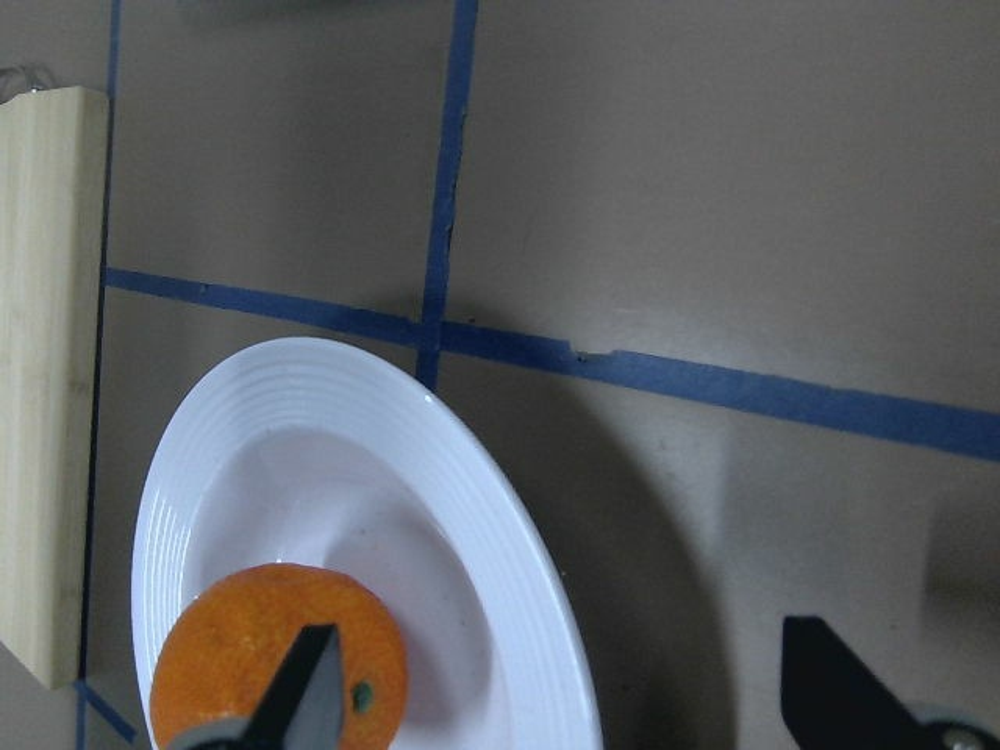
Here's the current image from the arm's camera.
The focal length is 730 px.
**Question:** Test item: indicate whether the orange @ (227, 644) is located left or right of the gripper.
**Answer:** Left

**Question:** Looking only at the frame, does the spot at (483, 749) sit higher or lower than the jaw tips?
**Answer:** Lower

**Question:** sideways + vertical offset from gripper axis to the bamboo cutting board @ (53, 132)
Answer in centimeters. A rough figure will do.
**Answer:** 25 centimeters left, 16 centimeters up

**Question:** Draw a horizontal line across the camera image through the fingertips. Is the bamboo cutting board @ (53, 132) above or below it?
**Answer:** Above

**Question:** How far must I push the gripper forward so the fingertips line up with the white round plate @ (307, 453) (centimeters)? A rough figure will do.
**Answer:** 9 centimeters

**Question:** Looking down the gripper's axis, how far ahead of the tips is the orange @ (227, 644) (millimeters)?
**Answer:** 43 millimeters

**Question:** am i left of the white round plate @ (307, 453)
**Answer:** Nope

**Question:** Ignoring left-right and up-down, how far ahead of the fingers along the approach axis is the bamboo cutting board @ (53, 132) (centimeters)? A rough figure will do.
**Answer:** 24 centimeters

